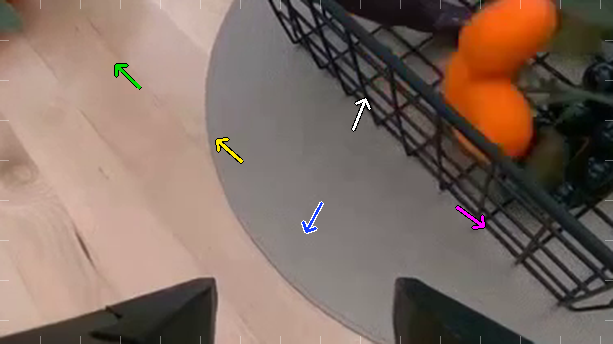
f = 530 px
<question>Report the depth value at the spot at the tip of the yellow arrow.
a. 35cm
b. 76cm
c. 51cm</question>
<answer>a</answer>
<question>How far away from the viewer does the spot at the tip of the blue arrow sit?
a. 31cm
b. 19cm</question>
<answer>a</answer>
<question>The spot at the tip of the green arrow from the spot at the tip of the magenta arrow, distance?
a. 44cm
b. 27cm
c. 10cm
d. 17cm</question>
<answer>b</answer>
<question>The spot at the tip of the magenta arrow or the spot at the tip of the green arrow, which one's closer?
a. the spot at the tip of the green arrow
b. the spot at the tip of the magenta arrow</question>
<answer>b</answer>
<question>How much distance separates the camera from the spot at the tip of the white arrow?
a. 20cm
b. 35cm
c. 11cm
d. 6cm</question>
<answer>b</answer>
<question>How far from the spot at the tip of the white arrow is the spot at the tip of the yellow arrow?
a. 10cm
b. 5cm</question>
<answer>a</answer>
